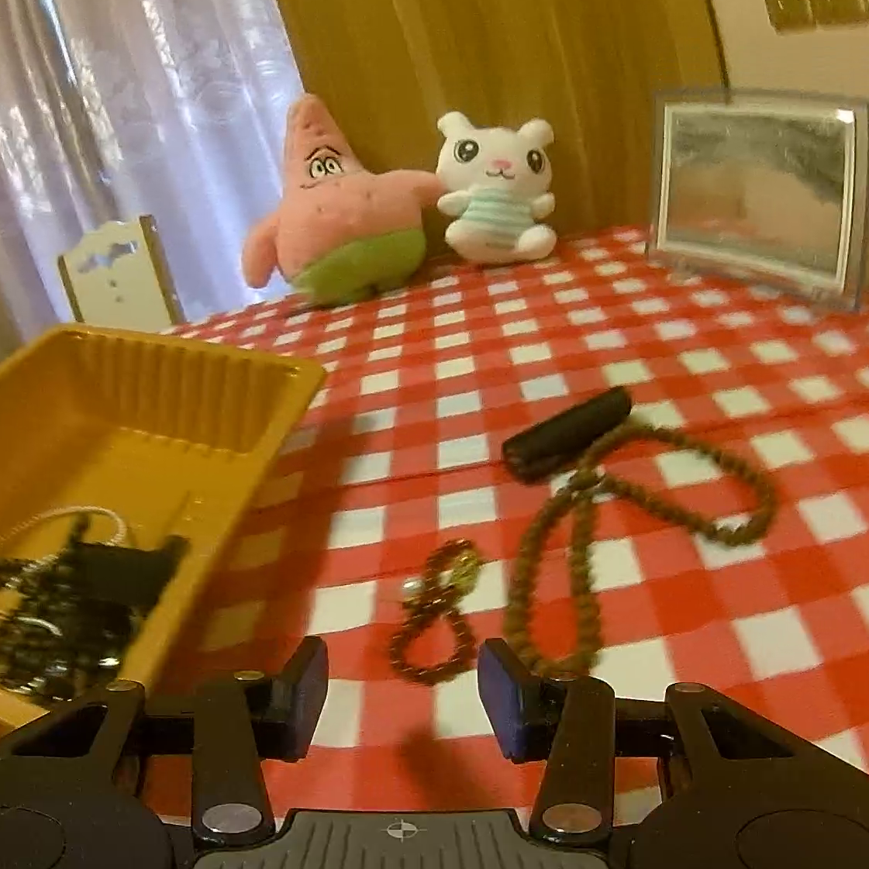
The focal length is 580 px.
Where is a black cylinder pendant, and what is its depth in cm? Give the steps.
Pixel: (566, 434)
Endpoints: (558, 413), (580, 455)
Apparent span = √((580 - 558)² + (455 - 413)²) = 47 px
Actual span ≈ 2.4 cm
Depth = focal length × actual span / apparent span = 580 × 2.4 / 47 = 29.6 cm
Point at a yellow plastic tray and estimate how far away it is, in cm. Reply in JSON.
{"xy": [154, 409], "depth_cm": 36.9}
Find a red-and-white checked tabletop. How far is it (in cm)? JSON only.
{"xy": [790, 596], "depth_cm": 18.1}
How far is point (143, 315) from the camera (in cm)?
148.8
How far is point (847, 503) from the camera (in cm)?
20.5
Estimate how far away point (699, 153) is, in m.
0.38
